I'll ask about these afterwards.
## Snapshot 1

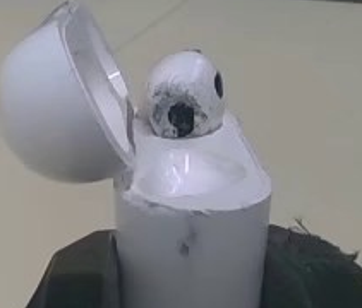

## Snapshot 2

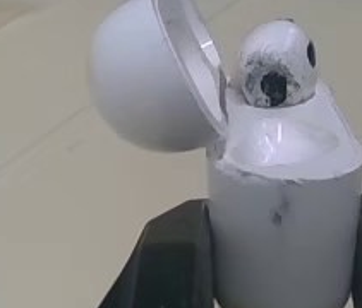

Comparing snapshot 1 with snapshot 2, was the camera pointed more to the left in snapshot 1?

no

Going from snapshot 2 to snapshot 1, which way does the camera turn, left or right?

right

